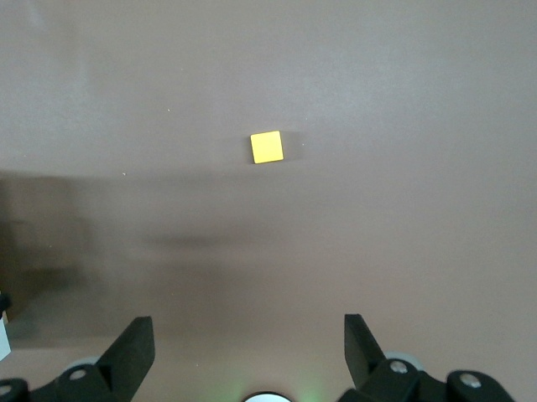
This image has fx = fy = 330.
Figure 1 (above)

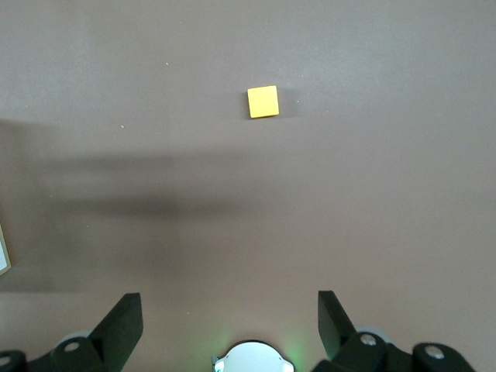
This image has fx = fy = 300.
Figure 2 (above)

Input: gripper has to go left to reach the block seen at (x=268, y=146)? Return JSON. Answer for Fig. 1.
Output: {"result": false}
